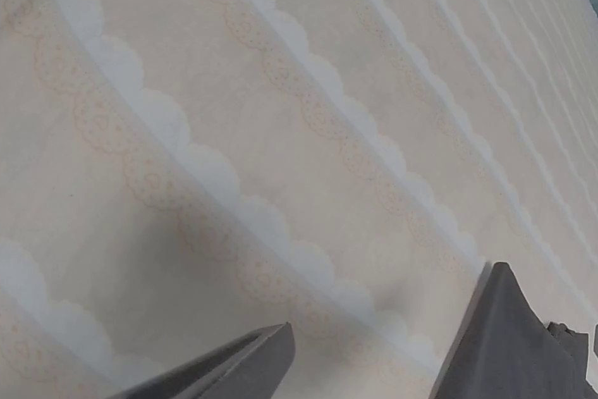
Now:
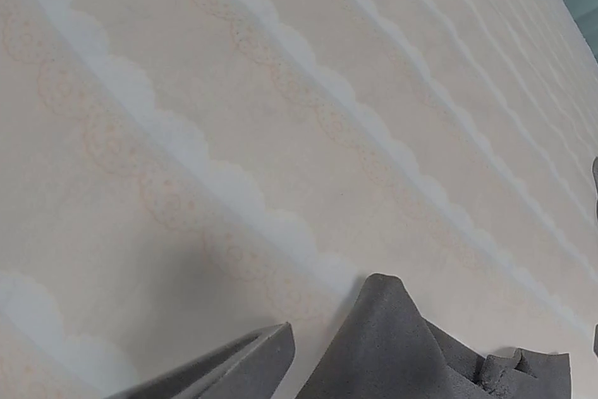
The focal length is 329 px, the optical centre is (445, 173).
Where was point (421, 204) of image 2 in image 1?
[519, 226]
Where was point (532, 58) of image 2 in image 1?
[577, 99]
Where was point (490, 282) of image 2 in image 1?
[548, 278]
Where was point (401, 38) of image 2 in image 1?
[507, 105]
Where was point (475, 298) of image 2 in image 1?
[541, 287]
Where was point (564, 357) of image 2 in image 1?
[584, 336]
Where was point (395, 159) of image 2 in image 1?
[507, 196]
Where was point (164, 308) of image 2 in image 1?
[419, 289]
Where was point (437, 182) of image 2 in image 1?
[526, 210]
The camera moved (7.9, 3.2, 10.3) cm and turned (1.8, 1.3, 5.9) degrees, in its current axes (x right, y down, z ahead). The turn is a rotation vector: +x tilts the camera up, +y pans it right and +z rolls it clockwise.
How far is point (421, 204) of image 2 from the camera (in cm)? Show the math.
In image 1: (519, 226)
Lens distortion: small
Without the rotation = (519, 226) rotated by (-1.8, -1.3, -5.9) degrees = (517, 229)
Parallax in x = 517 - 421 = 96 px
Pixels from centre = 517 - 445 = 72 px
Depth = (focal length * move right - pixels from centre * move ahead) / parallax = (329 * 7.9 - 72 * 10.3) / 96 = (2599.1 - 741.6) / 96 = 1857.5 / 96 = 19.3 cm
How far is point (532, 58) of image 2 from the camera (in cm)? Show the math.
In image 1: (577, 99)
Lens distortion: too large to triangulate
Estimated depth ≈ 45.2 cm
